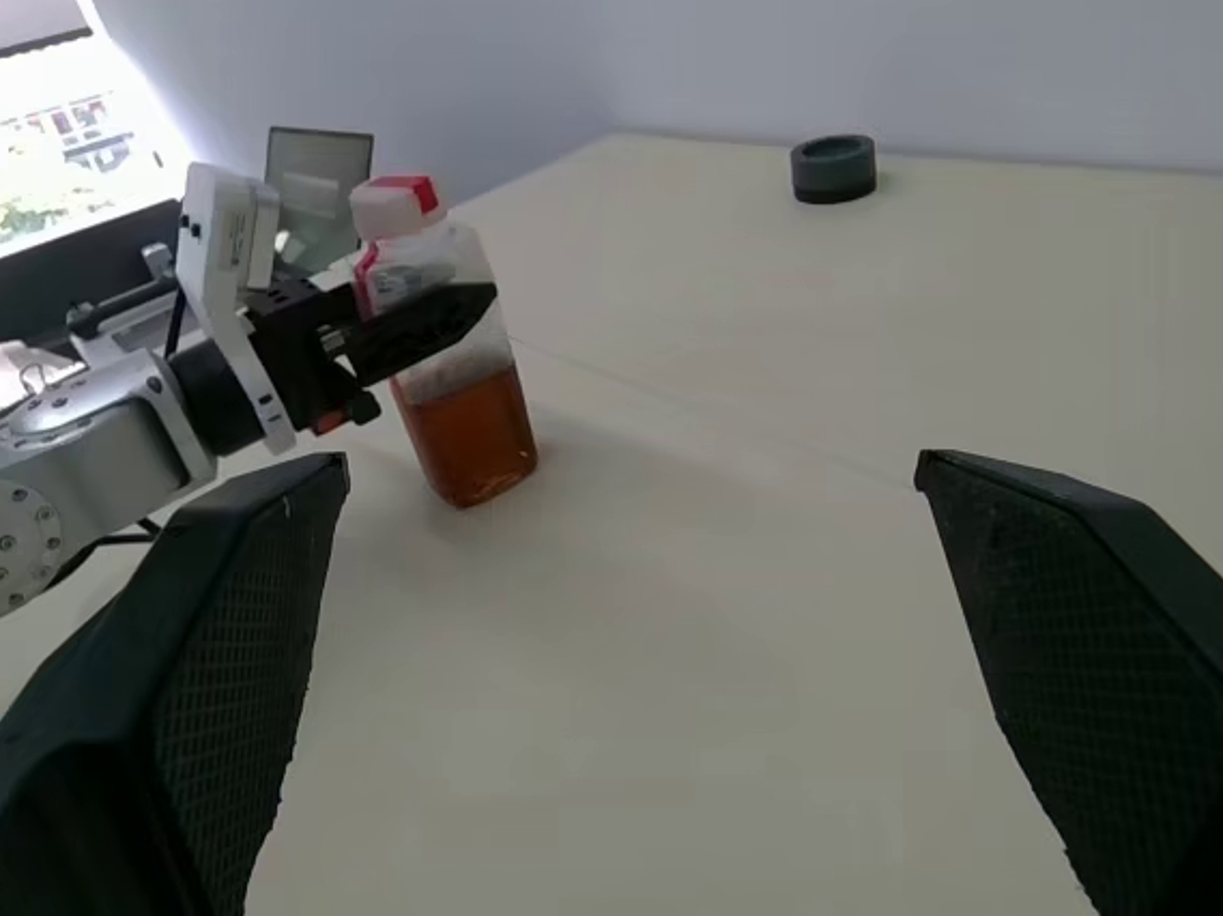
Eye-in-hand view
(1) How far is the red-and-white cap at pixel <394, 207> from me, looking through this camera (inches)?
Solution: About 14.9 inches from the camera.
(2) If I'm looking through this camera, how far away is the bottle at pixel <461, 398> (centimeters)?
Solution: I'd estimate 40.8 centimeters.
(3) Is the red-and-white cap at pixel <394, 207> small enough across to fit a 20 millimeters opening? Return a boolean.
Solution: false
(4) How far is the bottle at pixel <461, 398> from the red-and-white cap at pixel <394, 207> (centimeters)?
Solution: Approximately 9.4 centimeters.
